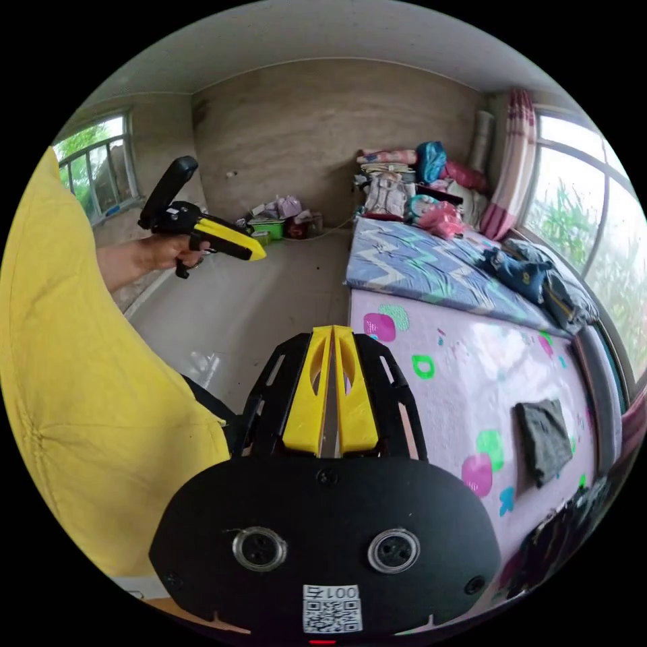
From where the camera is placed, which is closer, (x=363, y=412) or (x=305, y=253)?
(x=363, y=412)

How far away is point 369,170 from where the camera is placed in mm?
1693

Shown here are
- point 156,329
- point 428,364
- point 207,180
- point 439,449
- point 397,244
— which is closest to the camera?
point 439,449

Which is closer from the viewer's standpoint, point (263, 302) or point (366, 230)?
point (366, 230)

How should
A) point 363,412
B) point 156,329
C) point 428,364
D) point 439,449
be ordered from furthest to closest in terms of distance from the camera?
point 156,329 > point 428,364 > point 439,449 > point 363,412

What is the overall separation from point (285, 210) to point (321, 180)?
26.19 inches

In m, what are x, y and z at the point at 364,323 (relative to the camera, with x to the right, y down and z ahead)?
(0.141, -0.026, 0.685)

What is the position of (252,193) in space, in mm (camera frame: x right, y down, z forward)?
(-1142, -2142, 2372)

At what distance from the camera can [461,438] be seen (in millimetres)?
410

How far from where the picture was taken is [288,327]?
5.088ft

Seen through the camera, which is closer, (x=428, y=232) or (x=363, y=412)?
(x=363, y=412)

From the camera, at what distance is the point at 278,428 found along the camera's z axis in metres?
0.06

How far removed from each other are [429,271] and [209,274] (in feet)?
8.20

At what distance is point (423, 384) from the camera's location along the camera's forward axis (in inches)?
20.86

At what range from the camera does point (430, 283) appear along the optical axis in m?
0.79

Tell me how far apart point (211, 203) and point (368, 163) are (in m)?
2.63

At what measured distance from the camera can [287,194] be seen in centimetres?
235.2

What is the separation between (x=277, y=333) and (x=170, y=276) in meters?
2.19

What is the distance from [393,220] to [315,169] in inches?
61.99

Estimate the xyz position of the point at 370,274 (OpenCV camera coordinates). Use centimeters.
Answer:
(19.7, -24.9, 80.4)

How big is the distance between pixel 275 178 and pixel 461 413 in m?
3.24

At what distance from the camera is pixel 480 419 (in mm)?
440

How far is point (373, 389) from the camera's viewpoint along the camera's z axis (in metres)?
0.08
